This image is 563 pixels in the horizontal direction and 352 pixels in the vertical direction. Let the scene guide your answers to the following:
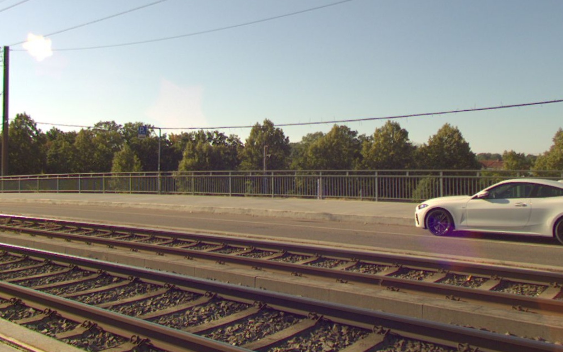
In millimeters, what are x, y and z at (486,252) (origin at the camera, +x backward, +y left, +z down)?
(-10822, -3828, 1383)

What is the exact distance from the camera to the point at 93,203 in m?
25.8

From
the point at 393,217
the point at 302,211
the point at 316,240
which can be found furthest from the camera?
the point at 302,211

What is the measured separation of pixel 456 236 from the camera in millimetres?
13680

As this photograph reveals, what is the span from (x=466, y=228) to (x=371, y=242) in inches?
115

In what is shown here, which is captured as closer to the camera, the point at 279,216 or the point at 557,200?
the point at 557,200

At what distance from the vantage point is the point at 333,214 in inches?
708

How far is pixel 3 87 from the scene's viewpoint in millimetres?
41690

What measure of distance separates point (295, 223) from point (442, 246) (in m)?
5.58

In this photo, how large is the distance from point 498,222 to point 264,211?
8572mm

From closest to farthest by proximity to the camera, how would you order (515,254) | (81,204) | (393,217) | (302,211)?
(515,254)
(393,217)
(302,211)
(81,204)

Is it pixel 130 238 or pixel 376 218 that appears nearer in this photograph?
pixel 130 238

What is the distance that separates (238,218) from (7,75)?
32411 mm

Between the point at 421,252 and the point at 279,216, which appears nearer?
the point at 421,252

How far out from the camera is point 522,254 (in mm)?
10638

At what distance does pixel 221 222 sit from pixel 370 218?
4528 millimetres

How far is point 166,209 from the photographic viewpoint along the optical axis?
22672 mm

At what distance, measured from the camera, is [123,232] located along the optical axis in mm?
11773

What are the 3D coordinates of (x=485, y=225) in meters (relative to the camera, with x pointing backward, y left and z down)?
(-13.24, -4.67, 1.09)

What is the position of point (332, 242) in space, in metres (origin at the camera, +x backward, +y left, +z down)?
(-12.05, -1.06, 1.36)

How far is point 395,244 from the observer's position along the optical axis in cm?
1177

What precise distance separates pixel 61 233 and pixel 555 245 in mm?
10604

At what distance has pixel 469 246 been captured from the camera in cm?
1168
